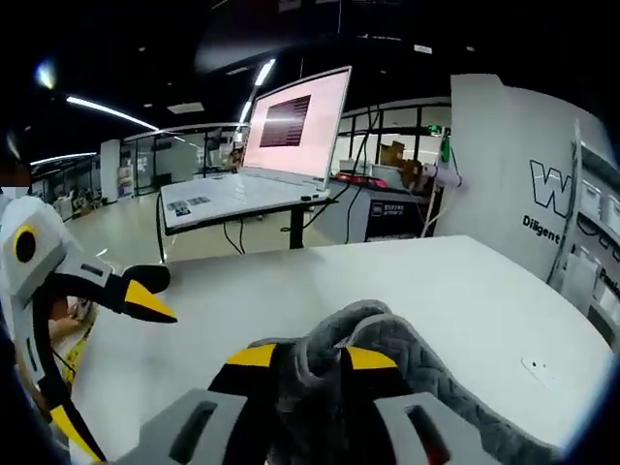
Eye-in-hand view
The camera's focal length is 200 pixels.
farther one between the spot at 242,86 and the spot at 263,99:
The spot at 242,86
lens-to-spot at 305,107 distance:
13 inches
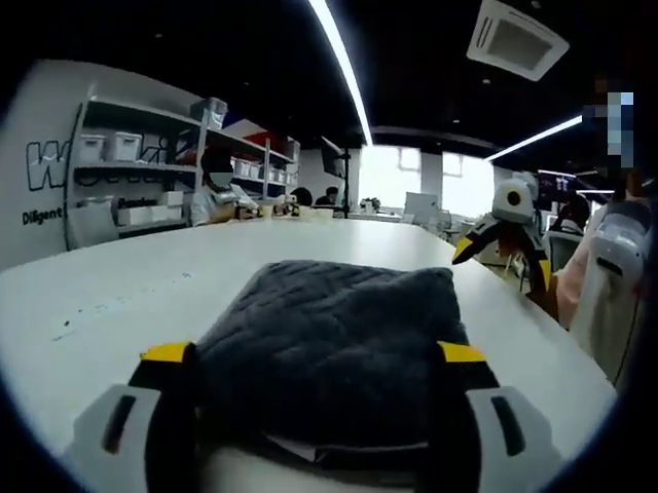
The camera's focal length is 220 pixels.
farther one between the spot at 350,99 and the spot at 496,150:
The spot at 496,150
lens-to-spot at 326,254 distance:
20 inches
